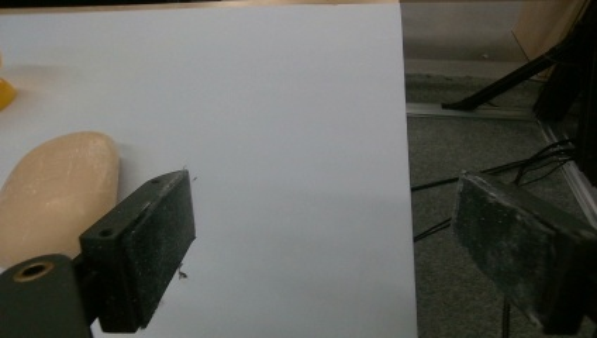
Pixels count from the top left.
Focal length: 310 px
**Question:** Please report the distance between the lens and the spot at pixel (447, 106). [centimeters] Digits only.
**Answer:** 111.2

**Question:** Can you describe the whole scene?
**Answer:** A camera looks past two dark, scuffed gripper jaws onto a mostly empty white surface. A smooth, rounded beige object lies at the left, with a bit of something yellow at the edge behind it. To the right, past the surface's edge, are a grey floor, black cables and dark frame-like parts.

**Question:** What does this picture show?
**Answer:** It shows a gripper's two dark jaws held open over a white surface, with a rounded beige object at the left and a grey floor with black cables at the right.

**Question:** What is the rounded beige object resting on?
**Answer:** It is resting on a flat white surface.

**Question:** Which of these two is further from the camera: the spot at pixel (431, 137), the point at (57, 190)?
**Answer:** spot at pixel (431, 137)

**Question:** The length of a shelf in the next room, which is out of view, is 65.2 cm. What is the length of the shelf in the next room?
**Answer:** The shelf in the next room is 65.2 cm long.

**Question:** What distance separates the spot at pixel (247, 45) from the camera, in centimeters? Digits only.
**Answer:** 30.8

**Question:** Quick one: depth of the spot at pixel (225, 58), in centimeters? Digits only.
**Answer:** 29.3

